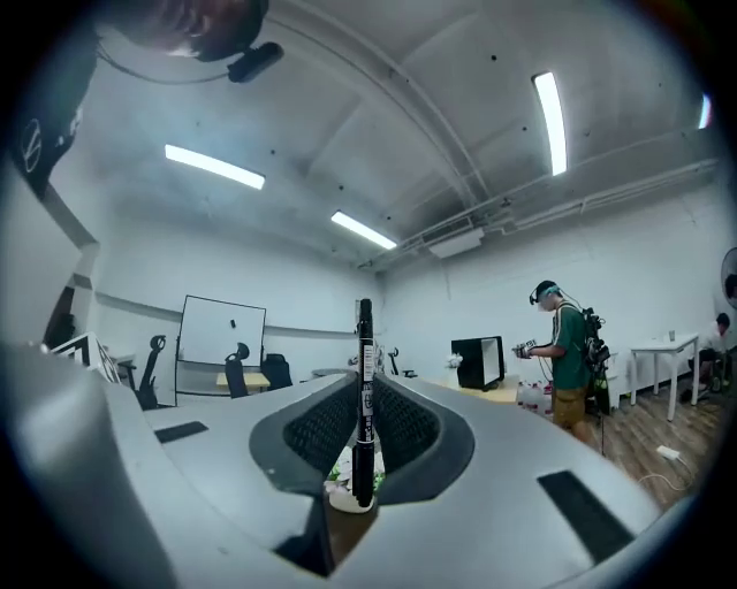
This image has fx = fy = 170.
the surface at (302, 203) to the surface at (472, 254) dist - 3.27 m
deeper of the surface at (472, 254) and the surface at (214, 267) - The surface at (472, 254)
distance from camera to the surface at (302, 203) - 2.63 m
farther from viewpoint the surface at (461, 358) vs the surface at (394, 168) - The surface at (394, 168)
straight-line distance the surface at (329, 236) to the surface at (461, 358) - 3.19 m
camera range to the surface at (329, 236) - 3.50 m
